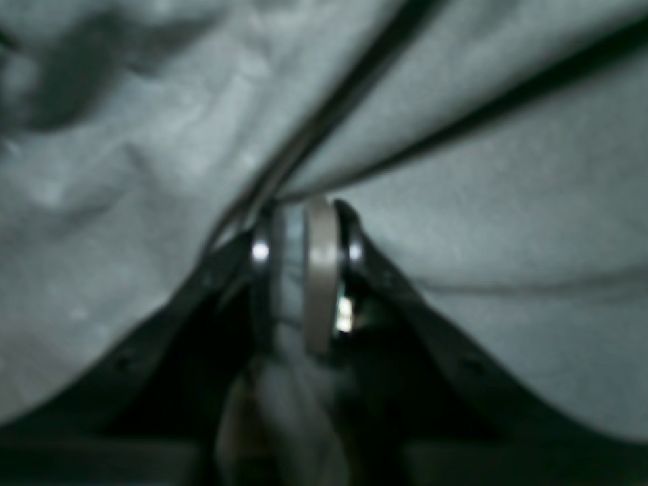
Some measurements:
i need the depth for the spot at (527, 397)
2 inches
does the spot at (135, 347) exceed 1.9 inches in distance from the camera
Yes
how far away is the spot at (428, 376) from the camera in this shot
3 inches
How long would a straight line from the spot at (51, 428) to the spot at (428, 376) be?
2 inches
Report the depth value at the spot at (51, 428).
2 inches
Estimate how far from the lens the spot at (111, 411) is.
2 inches
